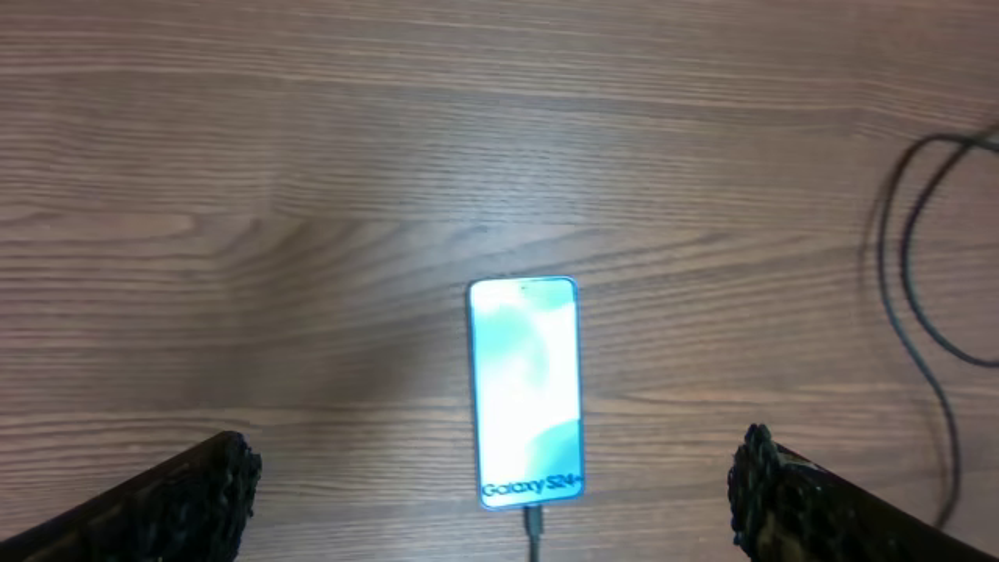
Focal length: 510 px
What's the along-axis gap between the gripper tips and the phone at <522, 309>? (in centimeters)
Roughly 23.3 centimeters
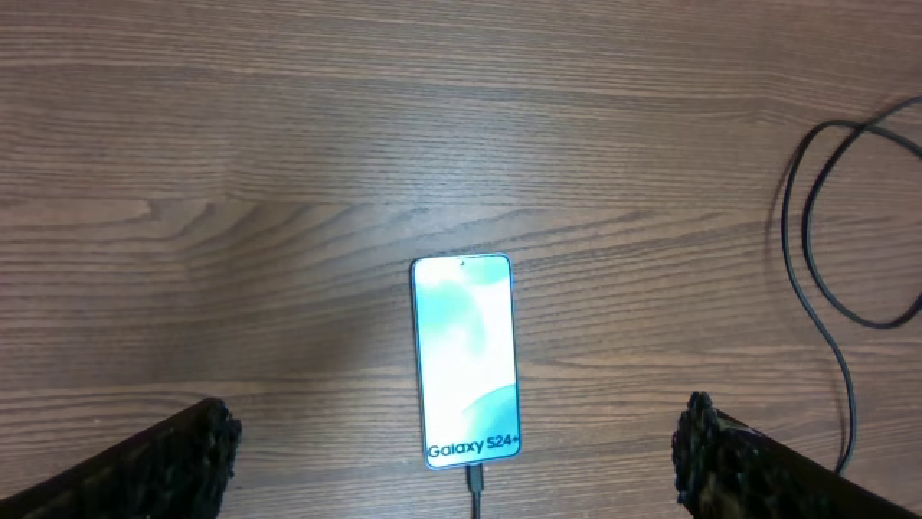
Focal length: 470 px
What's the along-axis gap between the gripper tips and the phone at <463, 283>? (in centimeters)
Roughly 23.4 centimeters
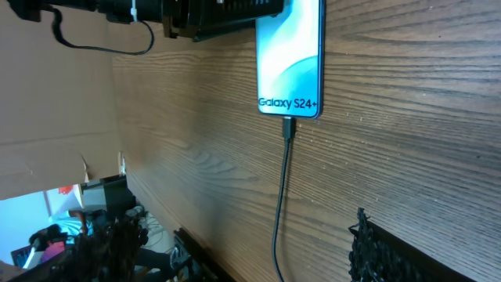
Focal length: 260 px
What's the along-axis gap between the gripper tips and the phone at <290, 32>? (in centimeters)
Roughly 19.3 centimeters
